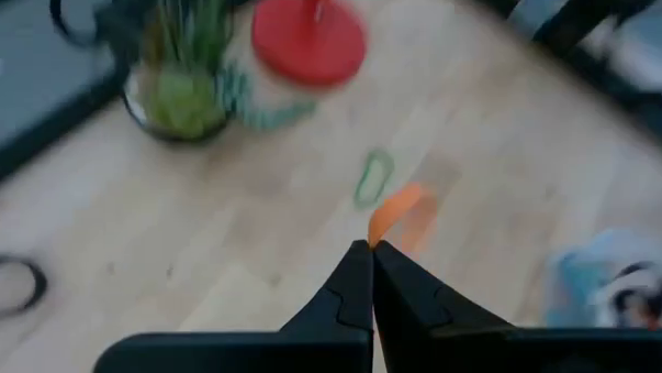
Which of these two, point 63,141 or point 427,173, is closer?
point 63,141

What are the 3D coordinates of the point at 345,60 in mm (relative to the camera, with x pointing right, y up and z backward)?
(18, 154, -434)

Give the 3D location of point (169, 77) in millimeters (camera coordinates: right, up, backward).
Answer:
(-143, 96, -315)

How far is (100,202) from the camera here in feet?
1.124

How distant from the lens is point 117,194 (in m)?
0.349

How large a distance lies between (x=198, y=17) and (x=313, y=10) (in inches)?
6.19

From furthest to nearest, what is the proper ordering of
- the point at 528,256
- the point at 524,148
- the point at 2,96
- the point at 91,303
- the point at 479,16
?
the point at 479,16
the point at 524,148
the point at 528,256
the point at 2,96
the point at 91,303

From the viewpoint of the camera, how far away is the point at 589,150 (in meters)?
0.512

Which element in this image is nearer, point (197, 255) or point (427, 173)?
point (197, 255)

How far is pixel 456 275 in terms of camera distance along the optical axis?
1.301 ft

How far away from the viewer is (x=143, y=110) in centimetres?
31.5

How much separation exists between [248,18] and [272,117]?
0.158 metres

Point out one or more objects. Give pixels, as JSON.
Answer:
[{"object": "orange rubber band", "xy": [399, 216]}]

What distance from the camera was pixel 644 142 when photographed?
546 mm

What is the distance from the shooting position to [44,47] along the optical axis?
377mm

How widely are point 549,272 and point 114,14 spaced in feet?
1.831

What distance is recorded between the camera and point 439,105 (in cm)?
47.9

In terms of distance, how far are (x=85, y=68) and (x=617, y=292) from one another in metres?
0.645
